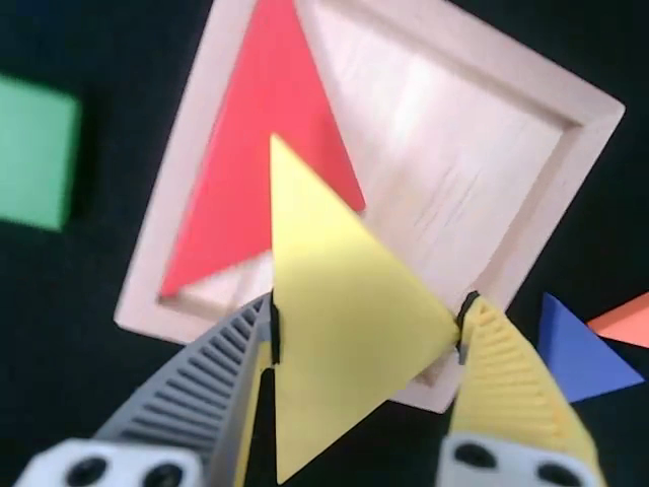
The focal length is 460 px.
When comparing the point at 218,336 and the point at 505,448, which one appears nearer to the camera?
the point at 505,448

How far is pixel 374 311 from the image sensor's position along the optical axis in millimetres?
124

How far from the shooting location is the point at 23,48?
0.393 ft

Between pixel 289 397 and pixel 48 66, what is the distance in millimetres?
113

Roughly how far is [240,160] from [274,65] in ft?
0.09

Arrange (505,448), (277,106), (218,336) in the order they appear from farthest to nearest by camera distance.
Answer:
(277,106) > (218,336) > (505,448)

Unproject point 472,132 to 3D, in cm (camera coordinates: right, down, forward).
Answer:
(4.9, -3.2, 14.2)

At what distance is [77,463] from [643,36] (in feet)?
0.59

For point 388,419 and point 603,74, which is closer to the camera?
point 603,74

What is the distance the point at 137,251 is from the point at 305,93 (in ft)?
0.23

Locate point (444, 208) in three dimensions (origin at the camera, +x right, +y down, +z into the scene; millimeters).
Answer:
(42, -9, 150)

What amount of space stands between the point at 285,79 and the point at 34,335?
0.11 meters

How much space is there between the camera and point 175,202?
5.21 inches

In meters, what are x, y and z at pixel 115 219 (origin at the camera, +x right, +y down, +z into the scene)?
(-0.060, -0.005, 0.139)

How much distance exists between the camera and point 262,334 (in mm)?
114

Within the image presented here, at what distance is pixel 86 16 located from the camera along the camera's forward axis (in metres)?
0.12

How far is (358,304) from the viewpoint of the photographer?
12.4cm

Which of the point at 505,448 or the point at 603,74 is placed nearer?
the point at 505,448

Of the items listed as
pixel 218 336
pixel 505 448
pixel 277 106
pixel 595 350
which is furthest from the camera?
pixel 595 350

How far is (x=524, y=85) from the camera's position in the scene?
0.450 feet

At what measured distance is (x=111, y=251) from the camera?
14.2 centimetres

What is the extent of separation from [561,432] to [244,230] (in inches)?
3.69

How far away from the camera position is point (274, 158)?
0.11m
